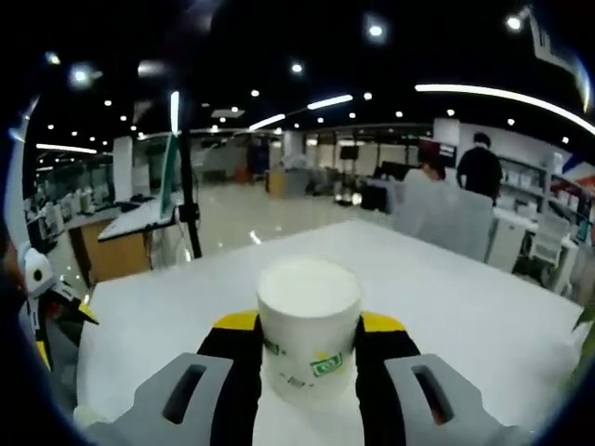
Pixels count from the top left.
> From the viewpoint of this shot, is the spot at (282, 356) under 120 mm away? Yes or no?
yes
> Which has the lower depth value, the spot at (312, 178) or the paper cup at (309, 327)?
The paper cup at (309, 327), it seems.
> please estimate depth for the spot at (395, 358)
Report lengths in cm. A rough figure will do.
Its depth is about 6 cm.
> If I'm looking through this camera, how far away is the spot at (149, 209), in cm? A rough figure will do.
The spot at (149, 209) sits about 58 cm away.
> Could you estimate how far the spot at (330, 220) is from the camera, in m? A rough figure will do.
It's roughly 3.65 m from the lens.
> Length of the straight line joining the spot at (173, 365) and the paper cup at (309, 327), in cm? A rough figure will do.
About 6 cm, straight-line.
